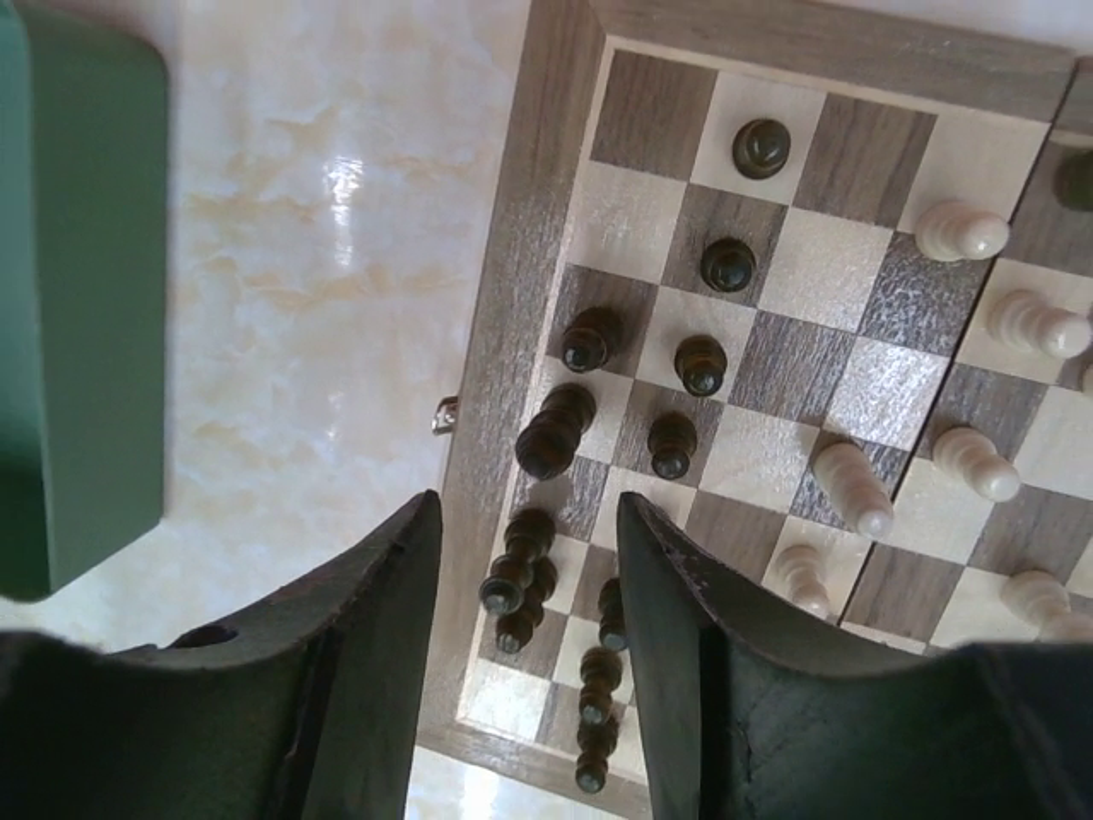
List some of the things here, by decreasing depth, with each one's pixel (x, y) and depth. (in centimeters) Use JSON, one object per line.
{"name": "dark brown chess piece", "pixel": [596, 743], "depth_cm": 24.3}
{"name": "dark brown chess piece", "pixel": [600, 668], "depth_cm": 23.7}
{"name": "dark brown chess piece", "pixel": [530, 535], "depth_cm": 22.2}
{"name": "white chess piece", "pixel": [800, 568], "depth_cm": 21.1}
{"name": "green plastic bin", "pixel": [84, 106], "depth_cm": 20.7}
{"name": "dark brown chess piece", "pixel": [514, 632], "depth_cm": 20.4}
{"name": "white chess piece", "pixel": [1035, 597], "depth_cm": 20.0}
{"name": "white chess piece", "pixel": [841, 470], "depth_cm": 19.6}
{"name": "dark brown chess piece", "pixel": [672, 441], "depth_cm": 19.6}
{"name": "white chess piece", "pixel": [964, 453], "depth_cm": 19.0}
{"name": "dark brown chess piece", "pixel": [701, 363], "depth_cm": 18.4}
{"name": "white chess piece", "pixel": [1022, 320], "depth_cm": 17.7}
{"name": "dark brown chess piece", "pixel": [593, 339], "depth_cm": 17.6}
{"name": "dark brown chess piece", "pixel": [728, 265], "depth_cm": 17.4}
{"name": "wooden chess board", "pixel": [747, 262], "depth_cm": 17.4}
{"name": "dark brown chess piece", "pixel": [547, 446], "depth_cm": 17.3}
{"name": "white chess piece", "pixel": [950, 229], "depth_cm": 17.1}
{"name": "dark brown chess piece", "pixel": [762, 147], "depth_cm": 16.4}

